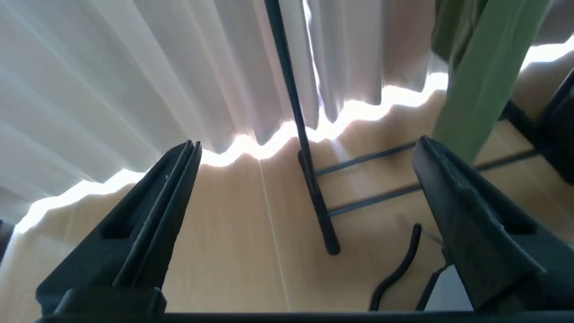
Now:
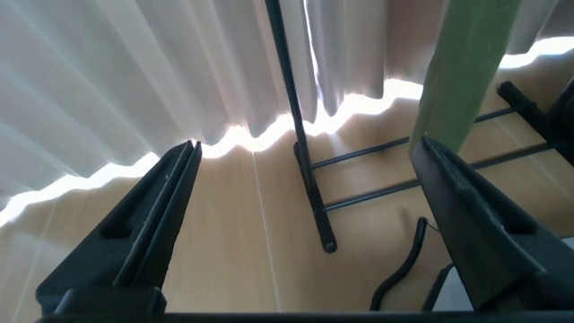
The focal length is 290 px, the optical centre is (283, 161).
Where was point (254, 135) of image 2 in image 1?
[260, 143]
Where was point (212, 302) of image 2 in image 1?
[226, 302]
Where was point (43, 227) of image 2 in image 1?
[63, 232]
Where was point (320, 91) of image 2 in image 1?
[321, 99]
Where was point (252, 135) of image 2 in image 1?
[258, 142]
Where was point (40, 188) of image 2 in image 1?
[58, 194]
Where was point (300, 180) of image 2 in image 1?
[305, 186]
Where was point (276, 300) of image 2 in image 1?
[286, 300]
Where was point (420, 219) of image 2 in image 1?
[415, 225]
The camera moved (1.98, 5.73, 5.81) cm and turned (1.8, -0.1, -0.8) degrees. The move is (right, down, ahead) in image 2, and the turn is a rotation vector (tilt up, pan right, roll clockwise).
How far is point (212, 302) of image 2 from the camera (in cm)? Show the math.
Same point in image 1: (226, 302)
Lens distortion: small
Corrected for the turn = (226, 302) rotated by (-1.8, 0.1, 0.8) degrees = (224, 313)
Disparity in x = 224 − 212 = 12 px
Pixels from centre = 224 − 283 = -59 px
Depth = (focal length × move right − pixels from centre × move ahead) ÷ disparity = (290 × 1.98 − (-59) × 5.81) ÷ 12 = (574.2 − (-342.79)) ÷ 12 = 916.99 ÷ 12 = 76.4 cm
